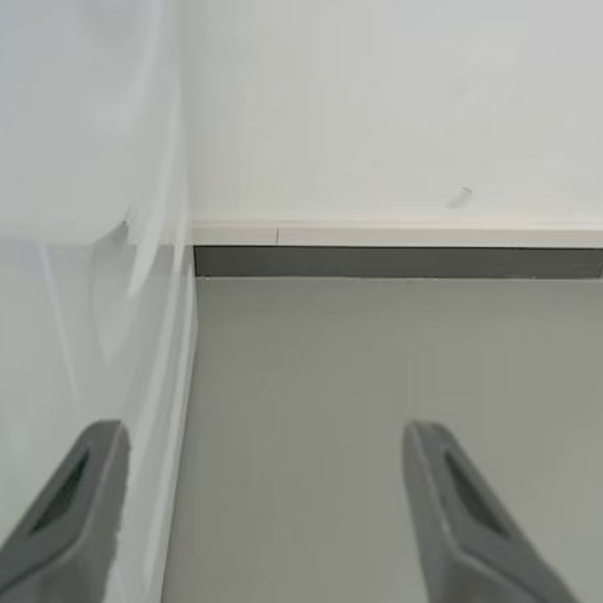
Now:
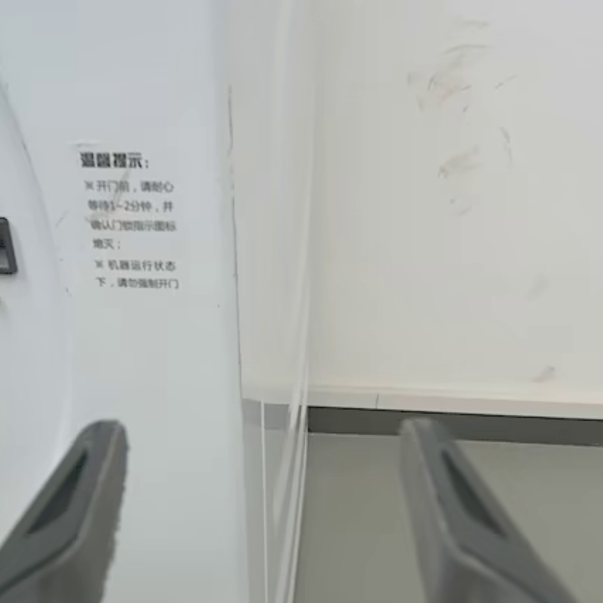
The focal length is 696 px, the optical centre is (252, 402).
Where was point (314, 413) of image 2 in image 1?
[200, 253]
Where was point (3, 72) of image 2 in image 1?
out of view
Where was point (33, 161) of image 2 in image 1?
out of view
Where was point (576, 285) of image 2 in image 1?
[496, 86]
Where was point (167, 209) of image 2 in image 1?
out of view
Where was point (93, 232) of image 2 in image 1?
out of view
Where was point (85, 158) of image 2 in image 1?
out of view
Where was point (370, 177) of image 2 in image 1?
out of view
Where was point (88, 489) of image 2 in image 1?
on the gripper
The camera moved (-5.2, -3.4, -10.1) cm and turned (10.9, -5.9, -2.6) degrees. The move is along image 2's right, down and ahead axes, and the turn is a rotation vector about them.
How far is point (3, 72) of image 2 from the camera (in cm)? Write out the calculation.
Match in image 1: out of view, so can't triangulate
Depth ~ 20.9 cm
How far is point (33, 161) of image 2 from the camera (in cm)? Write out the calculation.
Match in image 1: out of view, so can't triangulate
Depth ~ 22.3 cm
